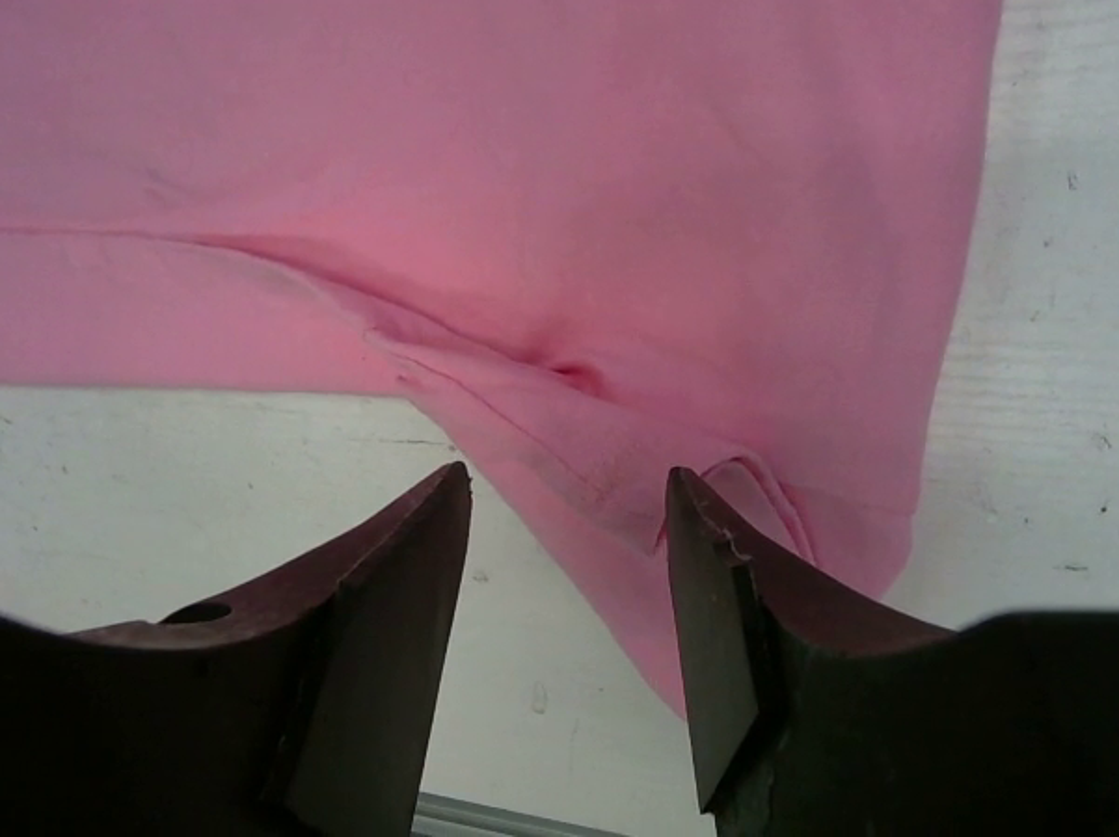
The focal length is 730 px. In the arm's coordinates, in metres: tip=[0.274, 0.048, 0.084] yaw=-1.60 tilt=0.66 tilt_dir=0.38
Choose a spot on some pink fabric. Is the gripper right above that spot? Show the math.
Pink fabric: at (626, 205)
Going straight down, the gripper lands at: (647, 393)
Offset right in the picture ≈ -0.008 m
Offset up in the picture ≈ 0.053 m
Picture right, in the arm's axes = (cos(yaw), sin(yaw)) = (cos(-1.60), sin(-1.60)) = (-0.029, -1.000)
Picture up, in the arm's axes = (-sin(yaw), cos(yaw)) = (1.000, -0.029)
Move = offset right × picture right + offset up × picture up = -0.008 × (-0.029, -1.000) + 0.053 × (1.000, -0.029) = (0.053, 0.006) m
New position = tip + move = (0.274, 0.048) + (0.053, 0.006) = (0.327, 0.054) m
Length of the move = √(0.053² + 0.006²) = 0.053 m
Lined up (within 0.02 m)? 0.053 ≥ 0.02, so no
